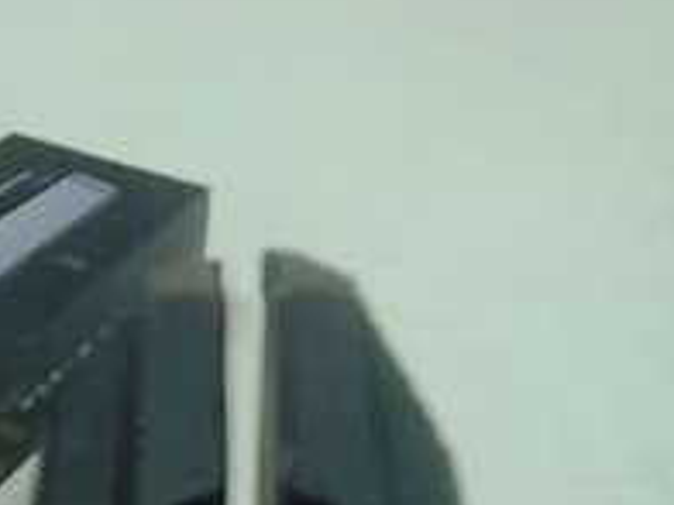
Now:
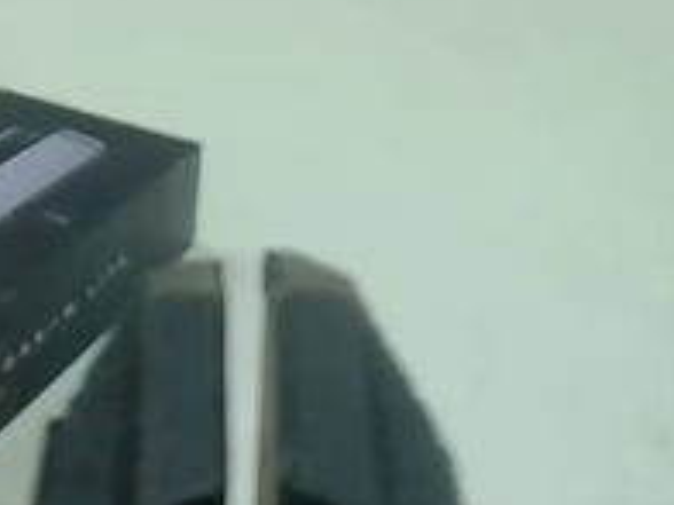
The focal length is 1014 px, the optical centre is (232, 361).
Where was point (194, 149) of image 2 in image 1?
[203, 192]
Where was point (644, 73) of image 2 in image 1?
[635, 116]
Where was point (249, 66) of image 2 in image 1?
[251, 108]
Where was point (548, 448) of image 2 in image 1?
[549, 485]
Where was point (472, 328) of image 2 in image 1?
[473, 367]
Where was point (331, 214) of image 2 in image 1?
[334, 255]
